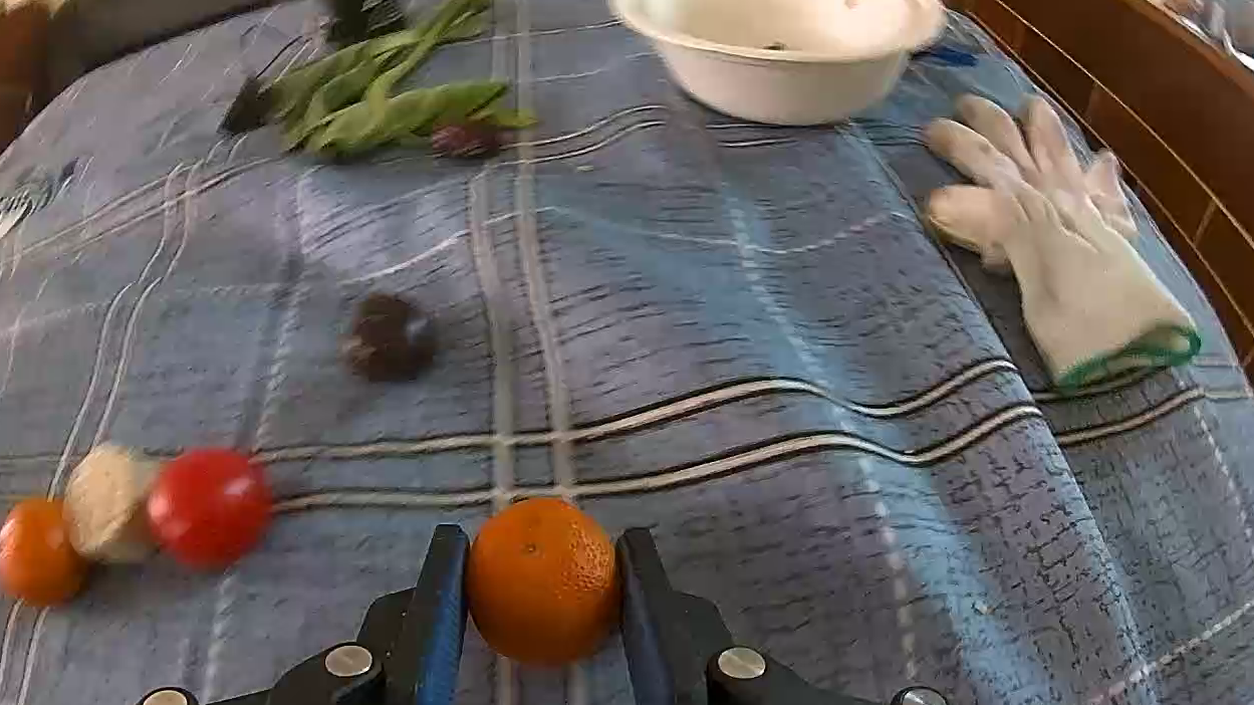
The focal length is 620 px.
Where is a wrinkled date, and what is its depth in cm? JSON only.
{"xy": [392, 340], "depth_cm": 16.3}
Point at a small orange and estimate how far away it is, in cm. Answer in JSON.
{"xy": [542, 567], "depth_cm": 10.2}
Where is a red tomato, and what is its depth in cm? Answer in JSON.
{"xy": [207, 499], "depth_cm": 12.7}
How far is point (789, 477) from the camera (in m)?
0.124
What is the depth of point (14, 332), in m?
0.211
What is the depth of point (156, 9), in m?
1.032
